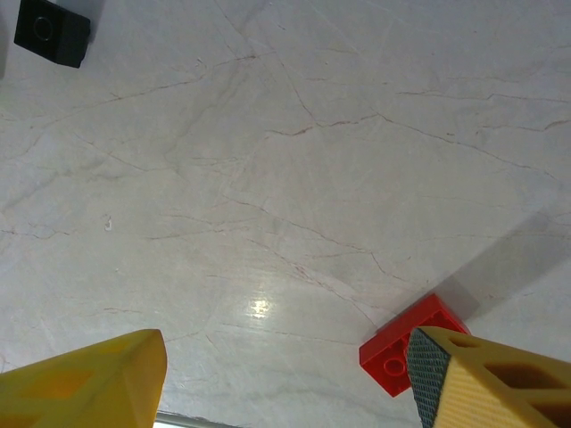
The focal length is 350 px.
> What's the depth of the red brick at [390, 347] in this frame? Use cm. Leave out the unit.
21.7
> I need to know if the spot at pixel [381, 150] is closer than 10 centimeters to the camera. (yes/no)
no
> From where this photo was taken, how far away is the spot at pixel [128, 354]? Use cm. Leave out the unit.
7.5
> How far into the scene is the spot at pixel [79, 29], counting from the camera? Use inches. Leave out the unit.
8.5
